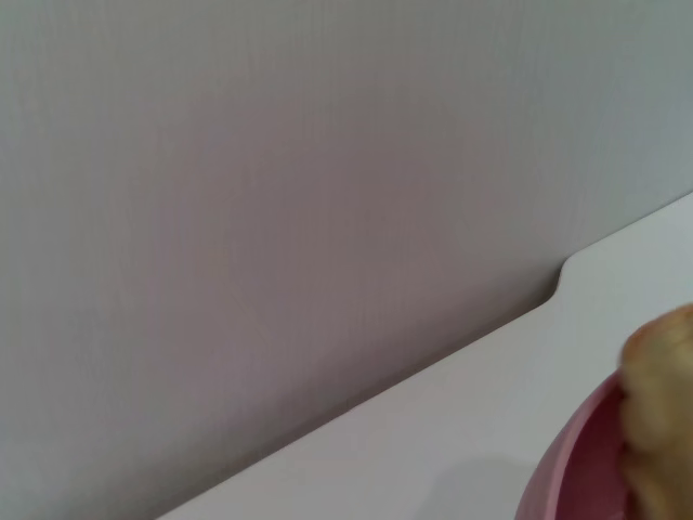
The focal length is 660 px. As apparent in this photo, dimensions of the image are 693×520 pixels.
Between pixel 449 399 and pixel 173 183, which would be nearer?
pixel 173 183

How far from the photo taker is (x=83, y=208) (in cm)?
22.9

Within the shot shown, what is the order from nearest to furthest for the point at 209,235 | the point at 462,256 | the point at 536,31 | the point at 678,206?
the point at 209,235, the point at 536,31, the point at 462,256, the point at 678,206

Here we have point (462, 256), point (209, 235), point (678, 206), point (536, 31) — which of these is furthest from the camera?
point (678, 206)

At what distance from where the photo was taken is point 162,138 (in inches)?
9.14

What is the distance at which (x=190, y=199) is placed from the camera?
0.827 feet

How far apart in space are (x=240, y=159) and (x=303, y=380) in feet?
0.476

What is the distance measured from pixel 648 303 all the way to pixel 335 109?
10.31 inches

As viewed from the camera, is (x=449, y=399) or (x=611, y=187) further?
(x=611, y=187)

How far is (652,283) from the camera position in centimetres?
43.5

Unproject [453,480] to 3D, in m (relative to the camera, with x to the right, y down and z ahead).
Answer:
(0.054, 0.104, 0.317)

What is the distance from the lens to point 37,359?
0.825 feet

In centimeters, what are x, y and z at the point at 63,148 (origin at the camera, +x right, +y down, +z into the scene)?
(-8.9, -3.7, 21.4)

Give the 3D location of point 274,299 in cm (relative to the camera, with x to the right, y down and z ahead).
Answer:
(-3.0, 1.7, 31.0)

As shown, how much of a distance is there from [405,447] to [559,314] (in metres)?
0.144

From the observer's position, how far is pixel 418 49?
0.279 metres

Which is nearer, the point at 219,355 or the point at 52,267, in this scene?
the point at 52,267

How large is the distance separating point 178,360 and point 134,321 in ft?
0.113

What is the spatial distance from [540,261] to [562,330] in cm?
5.8

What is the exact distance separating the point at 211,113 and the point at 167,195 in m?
0.035

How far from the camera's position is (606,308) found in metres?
0.416

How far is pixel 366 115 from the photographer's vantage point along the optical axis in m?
0.281

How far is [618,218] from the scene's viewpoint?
1.554 feet
